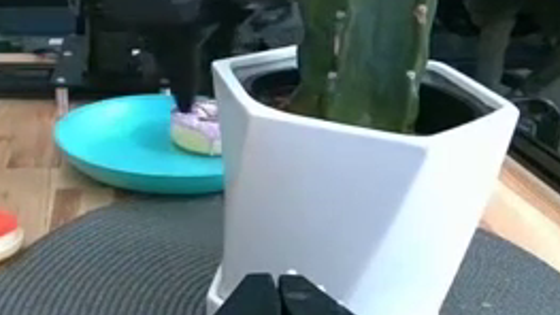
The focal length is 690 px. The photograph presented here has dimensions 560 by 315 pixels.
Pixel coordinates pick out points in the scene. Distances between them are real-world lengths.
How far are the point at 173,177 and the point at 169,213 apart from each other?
0.028 metres

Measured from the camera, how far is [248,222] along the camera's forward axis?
1.088ft

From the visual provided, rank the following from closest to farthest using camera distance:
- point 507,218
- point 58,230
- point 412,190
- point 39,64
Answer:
1. point 412,190
2. point 58,230
3. point 507,218
4. point 39,64

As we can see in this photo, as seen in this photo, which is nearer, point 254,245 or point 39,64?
point 254,245

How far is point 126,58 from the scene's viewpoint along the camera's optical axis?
0.731 metres

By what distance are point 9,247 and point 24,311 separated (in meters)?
0.061

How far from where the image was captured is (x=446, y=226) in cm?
31.5

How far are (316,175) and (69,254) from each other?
0.212m

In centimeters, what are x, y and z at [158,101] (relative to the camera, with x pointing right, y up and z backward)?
(-11.9, 5.4, -66.4)

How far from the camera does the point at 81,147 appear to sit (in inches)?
22.45

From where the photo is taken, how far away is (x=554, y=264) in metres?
0.478

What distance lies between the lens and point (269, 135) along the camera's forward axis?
0.977 feet

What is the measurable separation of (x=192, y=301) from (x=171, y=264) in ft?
0.143

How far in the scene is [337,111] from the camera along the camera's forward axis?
0.315 metres

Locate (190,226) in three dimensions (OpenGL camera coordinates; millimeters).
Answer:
(-64, -49, -486)

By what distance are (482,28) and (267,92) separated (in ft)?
8.065

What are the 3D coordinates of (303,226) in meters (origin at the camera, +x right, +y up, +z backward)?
(0.010, -0.032, -0.315)

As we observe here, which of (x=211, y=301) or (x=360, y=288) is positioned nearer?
(x=360, y=288)

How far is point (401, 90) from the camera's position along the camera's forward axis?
312 mm

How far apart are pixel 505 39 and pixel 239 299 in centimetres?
276.4

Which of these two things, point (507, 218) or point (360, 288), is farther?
point (507, 218)

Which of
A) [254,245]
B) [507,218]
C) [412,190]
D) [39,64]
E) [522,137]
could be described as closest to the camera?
[412,190]

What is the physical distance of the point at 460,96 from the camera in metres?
0.345
